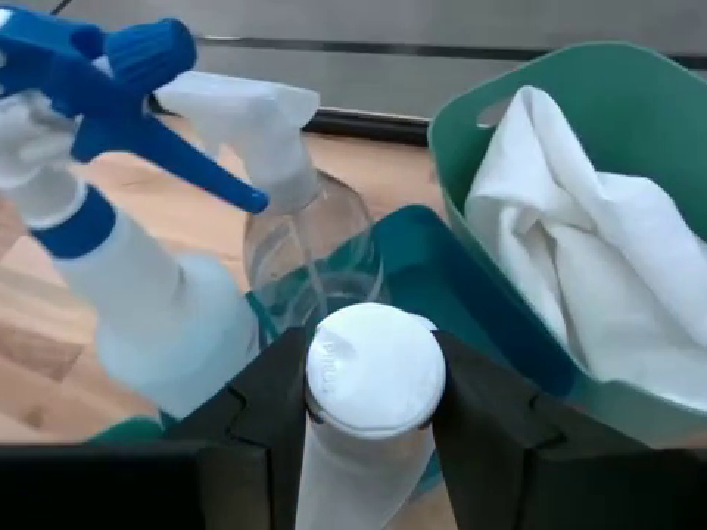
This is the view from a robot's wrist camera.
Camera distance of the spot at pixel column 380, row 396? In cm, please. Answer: 8.4 centimetres
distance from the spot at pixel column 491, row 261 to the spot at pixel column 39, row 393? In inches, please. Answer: 16.4 inches
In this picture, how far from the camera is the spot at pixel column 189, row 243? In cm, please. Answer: 50.0 centimetres
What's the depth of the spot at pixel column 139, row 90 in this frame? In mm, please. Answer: 140 millimetres
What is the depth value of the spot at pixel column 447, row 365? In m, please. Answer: 0.088 metres
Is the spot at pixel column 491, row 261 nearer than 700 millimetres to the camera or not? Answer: yep
